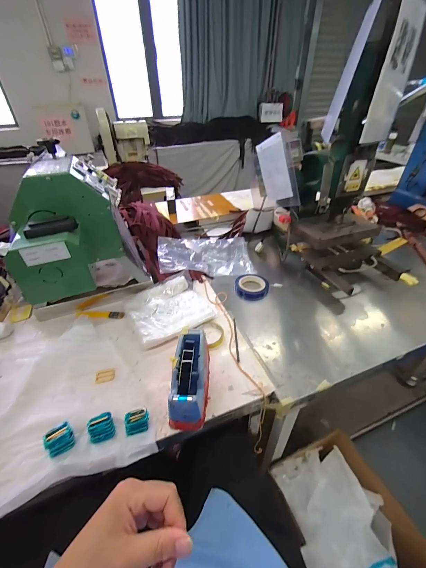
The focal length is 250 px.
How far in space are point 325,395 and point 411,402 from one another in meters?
0.469

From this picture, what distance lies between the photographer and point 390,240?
45.63 inches

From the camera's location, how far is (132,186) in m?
1.663

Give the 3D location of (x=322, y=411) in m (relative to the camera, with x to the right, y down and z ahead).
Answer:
(0.483, 0.562, 1.109)

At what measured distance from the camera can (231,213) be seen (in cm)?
129.5

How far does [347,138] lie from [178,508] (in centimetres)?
92.9

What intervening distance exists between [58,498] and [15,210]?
2.095 feet

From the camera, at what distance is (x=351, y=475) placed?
0.787 meters

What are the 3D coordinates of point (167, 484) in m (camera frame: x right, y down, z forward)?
(-0.051, 0.224, 0.282)

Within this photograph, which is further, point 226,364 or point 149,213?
point 149,213

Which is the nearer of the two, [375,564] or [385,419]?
[375,564]

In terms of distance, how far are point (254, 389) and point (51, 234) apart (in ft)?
1.962

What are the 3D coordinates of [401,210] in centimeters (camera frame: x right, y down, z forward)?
(97.7, -38.0, 131.1)

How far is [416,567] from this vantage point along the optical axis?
68.1cm

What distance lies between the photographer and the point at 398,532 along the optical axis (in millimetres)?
747

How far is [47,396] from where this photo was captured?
1.922 feet

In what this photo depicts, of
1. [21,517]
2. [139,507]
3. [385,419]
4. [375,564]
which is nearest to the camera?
[139,507]

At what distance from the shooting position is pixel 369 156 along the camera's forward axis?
0.796m

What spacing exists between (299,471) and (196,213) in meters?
1.178

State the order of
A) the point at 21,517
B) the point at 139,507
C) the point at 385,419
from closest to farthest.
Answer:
1. the point at 139,507
2. the point at 21,517
3. the point at 385,419

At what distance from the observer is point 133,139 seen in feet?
6.333

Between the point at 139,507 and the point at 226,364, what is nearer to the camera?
the point at 139,507

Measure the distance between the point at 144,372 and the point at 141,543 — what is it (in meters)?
0.406
